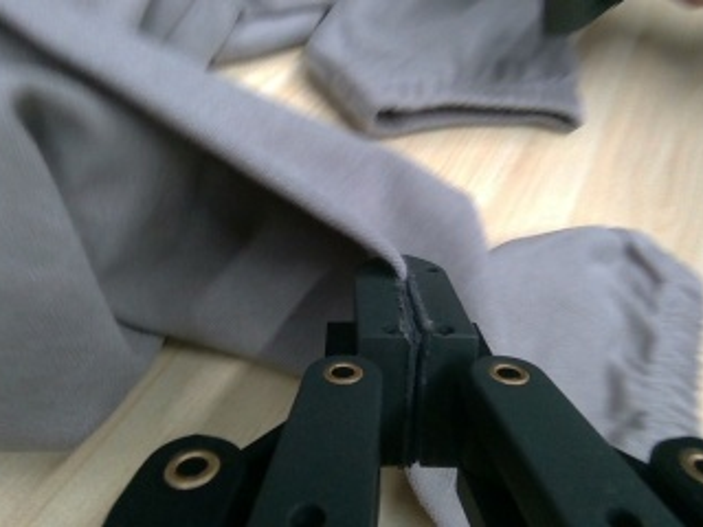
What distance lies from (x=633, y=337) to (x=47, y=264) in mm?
174

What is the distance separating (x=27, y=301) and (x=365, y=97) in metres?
0.14

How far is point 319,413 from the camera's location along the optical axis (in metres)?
0.06

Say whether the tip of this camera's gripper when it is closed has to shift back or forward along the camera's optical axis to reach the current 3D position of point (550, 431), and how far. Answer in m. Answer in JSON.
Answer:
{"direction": "back", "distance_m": 0.055}

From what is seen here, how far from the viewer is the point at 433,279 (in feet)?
0.32

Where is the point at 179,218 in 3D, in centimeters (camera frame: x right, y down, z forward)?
(-4.0, -1.0, 11.1)

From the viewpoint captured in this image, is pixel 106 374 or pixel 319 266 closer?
pixel 106 374

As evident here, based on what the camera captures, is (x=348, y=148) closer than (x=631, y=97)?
Yes

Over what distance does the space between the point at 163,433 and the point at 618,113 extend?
0.24m

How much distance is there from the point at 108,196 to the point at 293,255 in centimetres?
4.6

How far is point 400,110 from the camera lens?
193 millimetres

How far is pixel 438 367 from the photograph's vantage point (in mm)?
79

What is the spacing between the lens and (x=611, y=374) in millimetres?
155

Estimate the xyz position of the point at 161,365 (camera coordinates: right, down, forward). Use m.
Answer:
(-0.049, 0.026, 0.123)

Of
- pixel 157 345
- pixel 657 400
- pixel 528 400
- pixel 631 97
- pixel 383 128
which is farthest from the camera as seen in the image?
pixel 631 97

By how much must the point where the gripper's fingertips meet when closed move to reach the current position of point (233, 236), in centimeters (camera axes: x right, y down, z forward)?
(-3.9, -1.4, 0.3)

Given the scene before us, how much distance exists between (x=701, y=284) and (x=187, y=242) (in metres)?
0.19

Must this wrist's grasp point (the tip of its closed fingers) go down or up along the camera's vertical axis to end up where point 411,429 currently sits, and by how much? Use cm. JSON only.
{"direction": "down", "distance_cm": 2.1}

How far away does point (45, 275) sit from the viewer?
7.4cm

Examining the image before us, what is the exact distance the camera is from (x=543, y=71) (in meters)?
0.22

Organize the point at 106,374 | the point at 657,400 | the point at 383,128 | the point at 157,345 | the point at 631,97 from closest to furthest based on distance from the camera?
1. the point at 106,374
2. the point at 157,345
3. the point at 657,400
4. the point at 383,128
5. the point at 631,97

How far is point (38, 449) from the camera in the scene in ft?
0.27

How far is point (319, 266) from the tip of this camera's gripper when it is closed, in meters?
0.02

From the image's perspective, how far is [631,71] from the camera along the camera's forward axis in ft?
0.84

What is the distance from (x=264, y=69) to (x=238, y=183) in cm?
9.3

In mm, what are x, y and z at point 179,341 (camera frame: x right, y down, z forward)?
(-41, 19, 114)

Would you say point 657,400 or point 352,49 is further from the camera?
point 352,49
